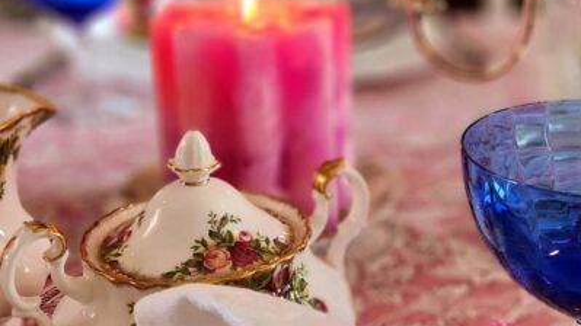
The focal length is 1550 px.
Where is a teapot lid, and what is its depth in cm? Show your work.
Location: (200, 229)
Edge pixels: (83, 255), (302, 216)
Span in the image = √((302 - 83)² + (255 - 216)²) = 222 px
True span ≈ 7.3 cm
Depth = focal length × true span / span in the image = 1550 × 7.3 / 222 = 51.0 cm
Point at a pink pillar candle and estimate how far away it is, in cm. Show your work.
Location: (257, 88)
Edge pixels: (156, 18), (350, 150)
Span in the image = √((350 - 156)² + (150 - 18)²) = 235 px
True span ≈ 9.8 cm
Depth = focal length × true span / span in the image = 1550 × 9.8 / 235 = 64.6 cm
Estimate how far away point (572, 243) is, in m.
0.480
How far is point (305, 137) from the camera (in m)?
0.655
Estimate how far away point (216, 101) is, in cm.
63.6
